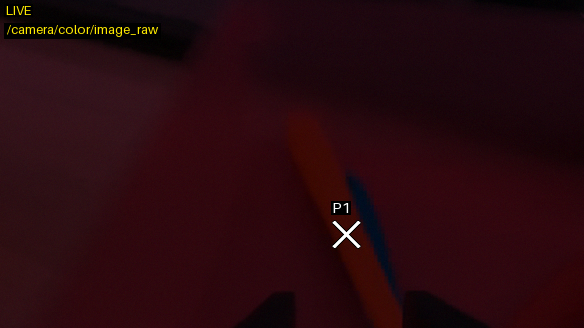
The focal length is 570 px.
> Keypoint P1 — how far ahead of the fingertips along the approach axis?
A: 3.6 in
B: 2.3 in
A
